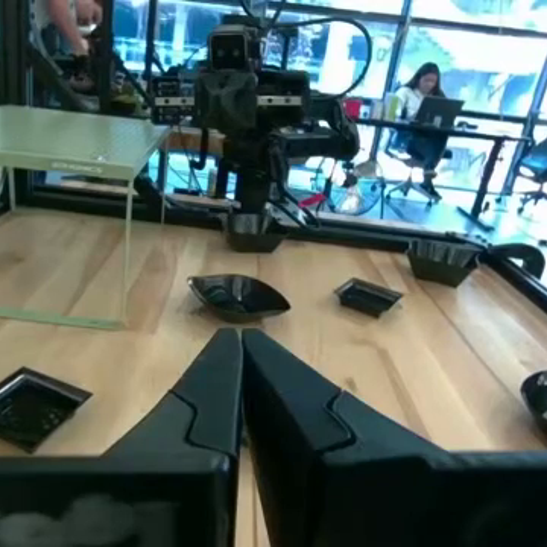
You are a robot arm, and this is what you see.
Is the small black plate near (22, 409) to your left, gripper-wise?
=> yes
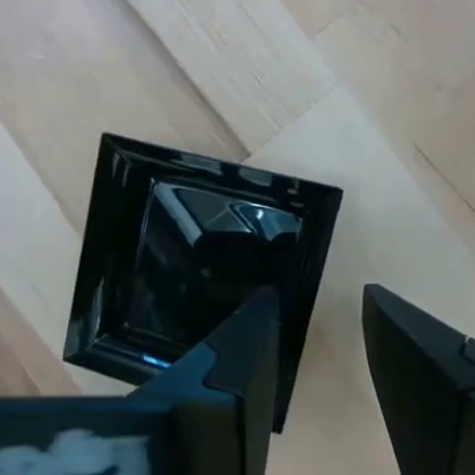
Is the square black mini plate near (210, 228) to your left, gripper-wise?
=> yes
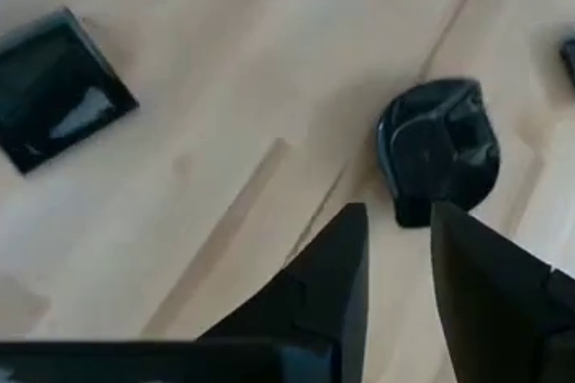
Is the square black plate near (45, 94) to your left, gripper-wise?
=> yes
